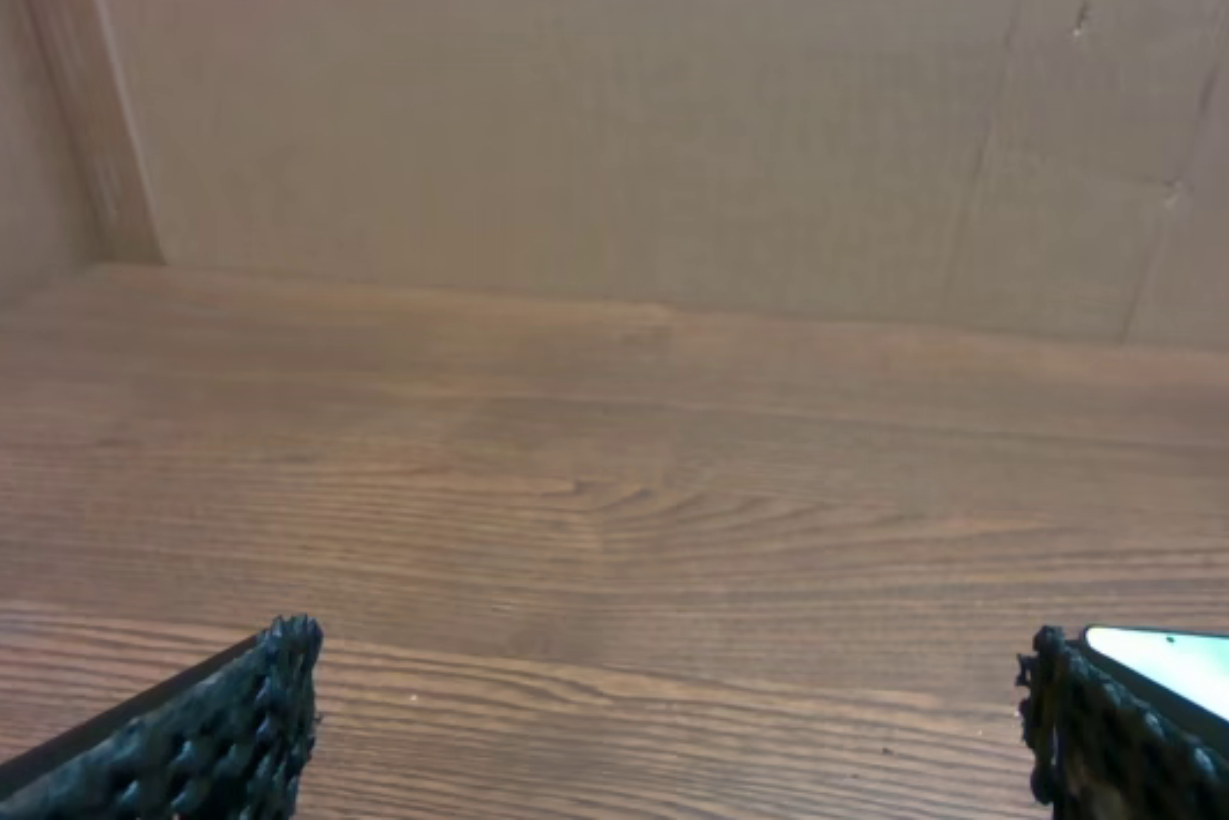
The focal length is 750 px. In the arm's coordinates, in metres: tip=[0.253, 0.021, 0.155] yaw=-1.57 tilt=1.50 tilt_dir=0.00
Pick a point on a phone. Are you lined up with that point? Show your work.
Phone: pixel (1218, 671)
Where the gripper would land, going straight down: below the image
Offset right in the image ~ 0.225 m
Offset up in the image ~ 0.138 m
Image right, in the arm's axes = (cos(yaw), sin(yaw)) = (cos(-1.57), sin(-1.57)) = (0.001, -1.000)
Image up, in the arm's axes = (-sin(yaw), cos(yaw)) = (1.000, 0.001)
Move = offset right * image right + offset up * image up = 0.225 * (0.001, -1.000) + 0.138 * (1.000, 0.001) = (0.138, -0.225) m
New position = tip + move = (0.253, 0.021) + (0.138, -0.225) = (0.391, -0.204) m
Length of the move = sqrt(0.138**2 + (-0.225)**2) = 0.264 m
Lined up (within 0.02 m)? 0.264 >= 0.02, so no
